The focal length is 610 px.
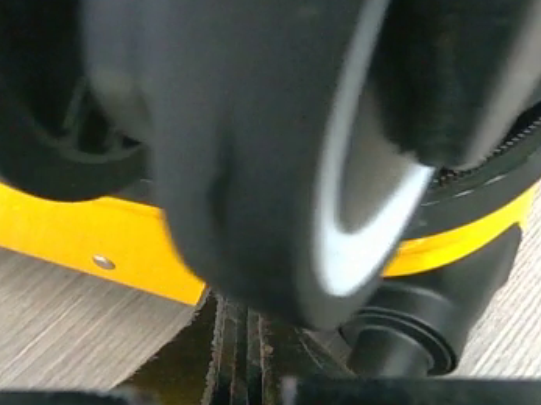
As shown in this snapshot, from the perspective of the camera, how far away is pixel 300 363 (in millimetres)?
90

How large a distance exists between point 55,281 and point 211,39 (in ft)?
0.885

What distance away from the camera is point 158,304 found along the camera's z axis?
0.273m

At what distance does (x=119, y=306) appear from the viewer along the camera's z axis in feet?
0.905

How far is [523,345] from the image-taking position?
0.765ft

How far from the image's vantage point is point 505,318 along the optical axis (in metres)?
0.241

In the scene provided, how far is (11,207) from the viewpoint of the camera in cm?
23.9

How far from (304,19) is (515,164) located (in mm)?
120

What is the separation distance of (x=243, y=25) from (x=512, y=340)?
223 millimetres

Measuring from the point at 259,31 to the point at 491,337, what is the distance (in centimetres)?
22.2

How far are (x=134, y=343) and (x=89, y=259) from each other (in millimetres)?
43

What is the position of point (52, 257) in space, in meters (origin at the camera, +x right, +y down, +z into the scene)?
(-0.096, 0.024, 0.267)

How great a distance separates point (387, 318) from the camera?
7.25 inches

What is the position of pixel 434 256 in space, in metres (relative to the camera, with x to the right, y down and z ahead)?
(0.046, 0.015, 0.172)

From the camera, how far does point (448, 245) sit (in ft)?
0.555

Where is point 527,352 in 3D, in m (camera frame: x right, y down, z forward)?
(0.098, 0.057, 0.231)

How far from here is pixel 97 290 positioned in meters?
0.284
